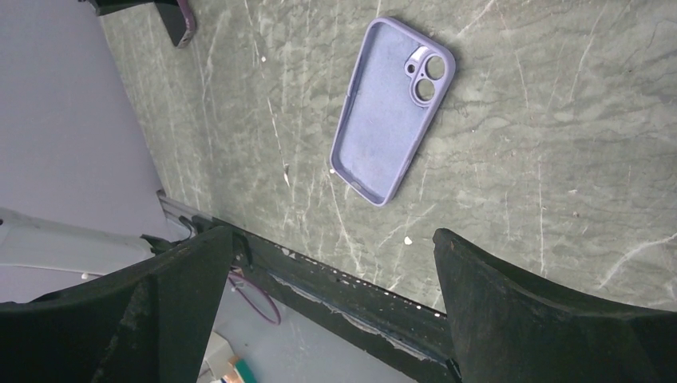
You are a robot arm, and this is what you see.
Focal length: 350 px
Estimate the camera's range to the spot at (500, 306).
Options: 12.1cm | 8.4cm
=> 8.4cm
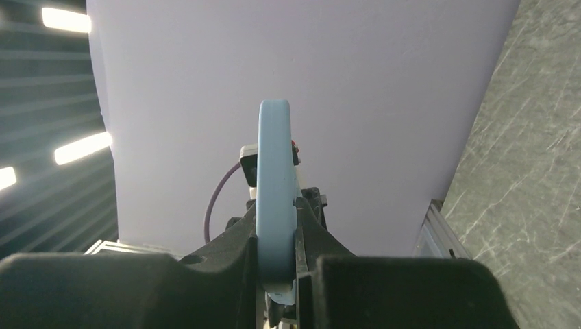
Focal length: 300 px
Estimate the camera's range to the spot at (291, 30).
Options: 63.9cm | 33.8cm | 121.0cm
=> 63.9cm
